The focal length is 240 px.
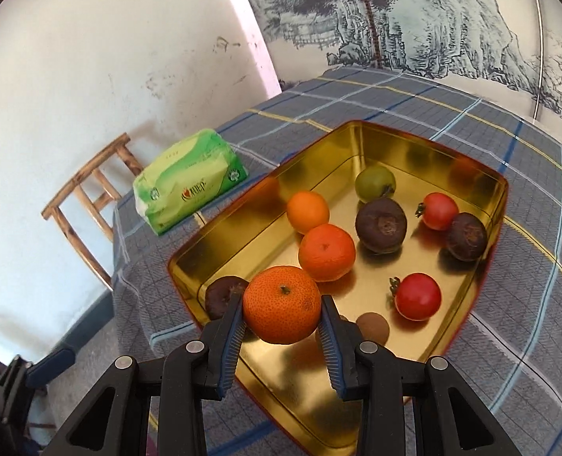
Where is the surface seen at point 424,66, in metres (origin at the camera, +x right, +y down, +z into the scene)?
(0.401, -0.458, 0.481)

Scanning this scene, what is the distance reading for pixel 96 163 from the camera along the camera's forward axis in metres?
0.601

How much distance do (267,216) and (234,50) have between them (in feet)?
3.199

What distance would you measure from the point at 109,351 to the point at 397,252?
1.358m

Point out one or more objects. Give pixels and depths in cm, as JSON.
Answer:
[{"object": "green fruit", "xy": [375, 184], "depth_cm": 19.1}, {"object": "tin", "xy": [417, 246], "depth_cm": 17.6}]

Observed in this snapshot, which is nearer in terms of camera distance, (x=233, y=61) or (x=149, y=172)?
(x=149, y=172)

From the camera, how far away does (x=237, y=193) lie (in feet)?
0.852

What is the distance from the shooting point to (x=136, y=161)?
66.7 cm

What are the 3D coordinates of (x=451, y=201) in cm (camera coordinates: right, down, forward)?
(13.6, -2.2, 16.0)

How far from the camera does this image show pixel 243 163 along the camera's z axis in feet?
1.034

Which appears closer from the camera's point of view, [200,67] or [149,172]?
[149,172]

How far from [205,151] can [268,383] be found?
247 millimetres

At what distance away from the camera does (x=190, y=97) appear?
0.827 m

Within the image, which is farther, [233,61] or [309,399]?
[233,61]

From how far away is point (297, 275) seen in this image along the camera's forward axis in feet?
0.371

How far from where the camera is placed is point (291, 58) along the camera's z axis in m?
0.789

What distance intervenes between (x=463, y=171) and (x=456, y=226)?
2.46 inches

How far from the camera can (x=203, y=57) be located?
0.762m
